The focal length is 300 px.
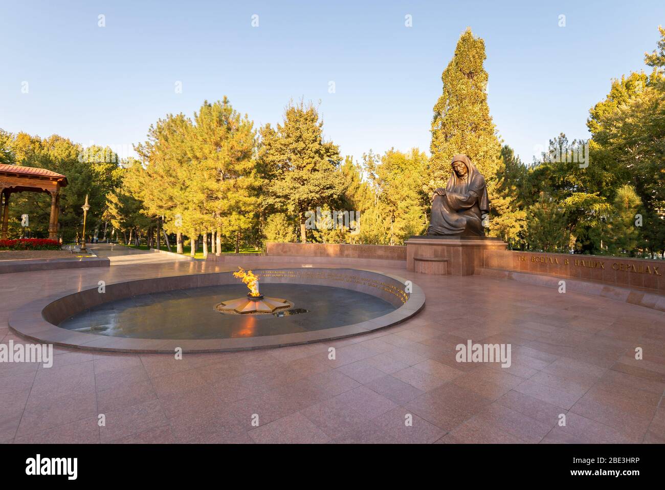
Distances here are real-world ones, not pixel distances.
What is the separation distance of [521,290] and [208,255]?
19705 mm

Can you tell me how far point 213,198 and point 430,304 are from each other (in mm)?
21947

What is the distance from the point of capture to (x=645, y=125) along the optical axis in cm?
1909

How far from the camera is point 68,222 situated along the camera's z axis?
34625 mm

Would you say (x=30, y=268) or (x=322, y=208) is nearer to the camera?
(x=30, y=268)

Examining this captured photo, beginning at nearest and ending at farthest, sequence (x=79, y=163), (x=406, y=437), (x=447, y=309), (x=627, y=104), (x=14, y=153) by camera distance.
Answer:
1. (x=406, y=437)
2. (x=447, y=309)
3. (x=627, y=104)
4. (x=79, y=163)
5. (x=14, y=153)

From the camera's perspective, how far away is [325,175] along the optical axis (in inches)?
1024

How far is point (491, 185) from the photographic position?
26.2 meters

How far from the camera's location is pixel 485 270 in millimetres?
13648

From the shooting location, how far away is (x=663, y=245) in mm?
21453

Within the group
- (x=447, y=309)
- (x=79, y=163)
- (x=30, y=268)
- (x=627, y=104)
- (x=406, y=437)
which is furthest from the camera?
(x=79, y=163)

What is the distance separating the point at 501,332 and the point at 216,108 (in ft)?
91.6

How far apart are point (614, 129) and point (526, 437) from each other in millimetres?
28869

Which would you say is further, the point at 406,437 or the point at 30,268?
the point at 30,268

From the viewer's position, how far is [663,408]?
11.1 feet

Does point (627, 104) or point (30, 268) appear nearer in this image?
point (30, 268)

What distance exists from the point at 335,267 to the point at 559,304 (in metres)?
11.0

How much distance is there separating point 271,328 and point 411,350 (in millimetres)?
3826

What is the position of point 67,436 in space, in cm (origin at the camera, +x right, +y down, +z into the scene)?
(-253, 183, 286)

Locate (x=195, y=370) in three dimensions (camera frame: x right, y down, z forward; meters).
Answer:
(-1.99, 1.82, 4.34)

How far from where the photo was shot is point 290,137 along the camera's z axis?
27000 mm

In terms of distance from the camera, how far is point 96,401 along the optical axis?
11.4 feet

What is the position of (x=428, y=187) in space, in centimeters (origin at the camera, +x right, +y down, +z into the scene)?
(931, -553, 2889)
